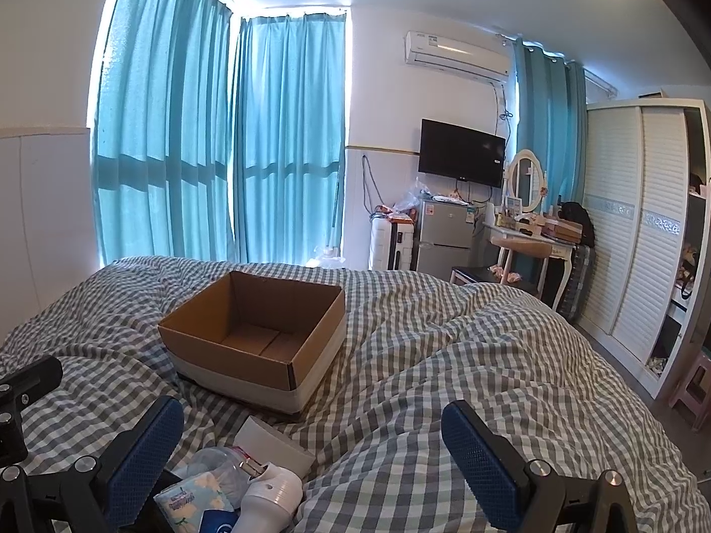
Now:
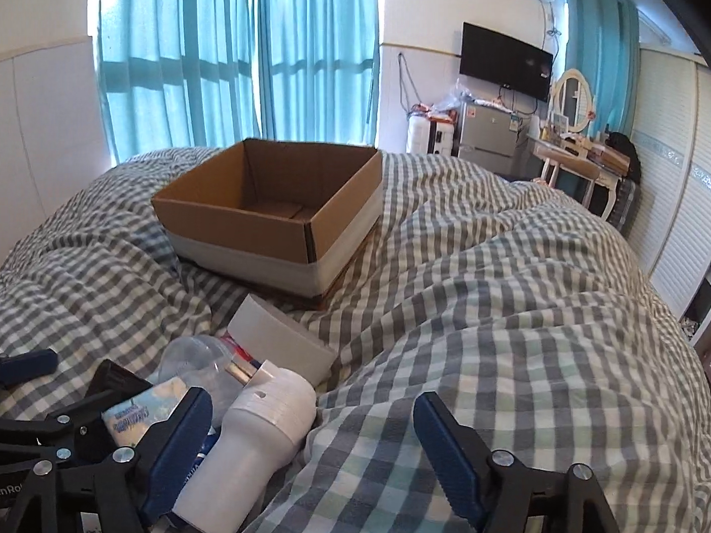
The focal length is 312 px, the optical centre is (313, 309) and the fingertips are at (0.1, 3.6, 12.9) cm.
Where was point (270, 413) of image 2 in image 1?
[274, 497]
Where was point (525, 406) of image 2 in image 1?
[434, 480]
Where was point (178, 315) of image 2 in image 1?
[187, 426]
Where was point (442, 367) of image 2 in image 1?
[382, 460]
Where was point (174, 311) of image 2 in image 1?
[184, 422]
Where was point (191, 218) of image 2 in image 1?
[192, 348]
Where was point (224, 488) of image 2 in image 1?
out of view
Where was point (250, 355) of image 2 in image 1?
[252, 458]
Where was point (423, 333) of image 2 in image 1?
[374, 438]
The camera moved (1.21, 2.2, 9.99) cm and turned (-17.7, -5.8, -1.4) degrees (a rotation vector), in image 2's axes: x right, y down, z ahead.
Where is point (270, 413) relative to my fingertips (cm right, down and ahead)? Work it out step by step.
Same point in image 1: (274, 497)
Lens distortion: too large to triangulate
Estimated depth ≈ 14.7 cm
Right of the camera ≈ -2.1 cm
Down from the camera ≈ 5.1 cm
From the fingertips = (right, down, depth) - fingertips = (-2.1, 5.1, 14.7) - (0.1, 3.6, 12.9) = (-2.2, 1.5, 1.8) cm
Would the fingertips close on that exact spot? no
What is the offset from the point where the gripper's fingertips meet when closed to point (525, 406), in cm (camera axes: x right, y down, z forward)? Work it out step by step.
Same point in image 1: (434, 480)
Lens distortion: too large to triangulate
Estimated depth ≈ 11.0 cm
Right of the camera ≈ 9.5 cm
Down from the camera ≈ 4.3 cm
From the fingertips = (right, down, depth) - fingertips = (9.5, 4.3, 11.0) - (0.1, 3.6, 12.9) = (9.4, 0.7, -1.9) cm
Would the fingertips close on that exact spot? no
